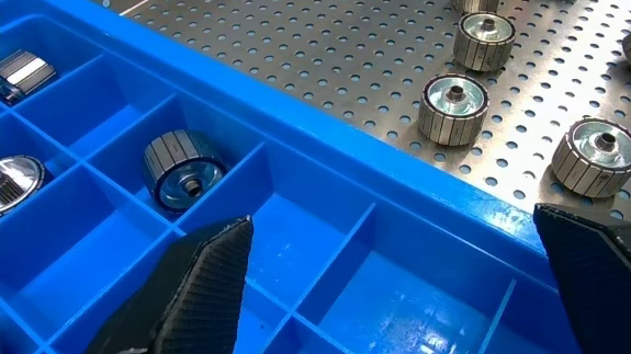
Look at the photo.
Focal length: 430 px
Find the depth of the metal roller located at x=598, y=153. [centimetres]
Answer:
Its depth is about 20.8cm.
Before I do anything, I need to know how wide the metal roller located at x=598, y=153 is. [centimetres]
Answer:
About 3.5cm, judging by the image.
